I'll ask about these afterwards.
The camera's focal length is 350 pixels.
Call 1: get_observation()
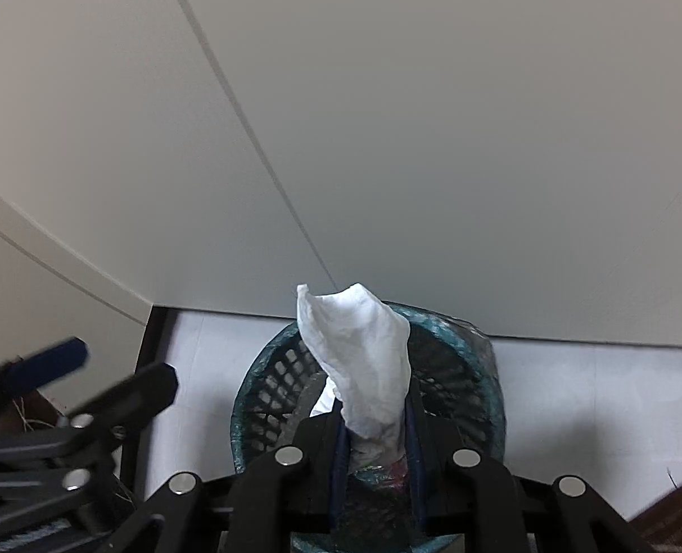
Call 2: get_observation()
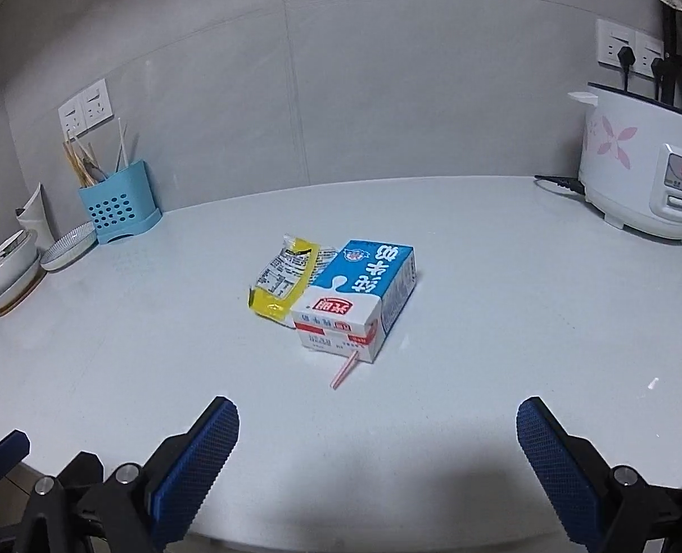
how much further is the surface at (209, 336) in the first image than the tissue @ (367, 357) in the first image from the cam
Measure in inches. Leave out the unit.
23.0
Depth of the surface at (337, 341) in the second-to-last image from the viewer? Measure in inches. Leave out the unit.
4.1
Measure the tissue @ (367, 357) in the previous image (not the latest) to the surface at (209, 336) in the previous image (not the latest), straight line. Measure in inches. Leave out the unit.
25.9
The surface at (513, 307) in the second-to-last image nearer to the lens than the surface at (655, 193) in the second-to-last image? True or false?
False.
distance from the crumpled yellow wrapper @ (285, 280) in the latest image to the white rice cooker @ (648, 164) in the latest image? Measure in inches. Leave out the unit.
17.9
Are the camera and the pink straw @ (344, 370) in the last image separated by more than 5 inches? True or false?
True.
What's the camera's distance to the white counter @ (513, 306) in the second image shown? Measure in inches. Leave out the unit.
11.0
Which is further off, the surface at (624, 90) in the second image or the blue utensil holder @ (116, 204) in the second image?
blue utensil holder @ (116, 204) in the second image
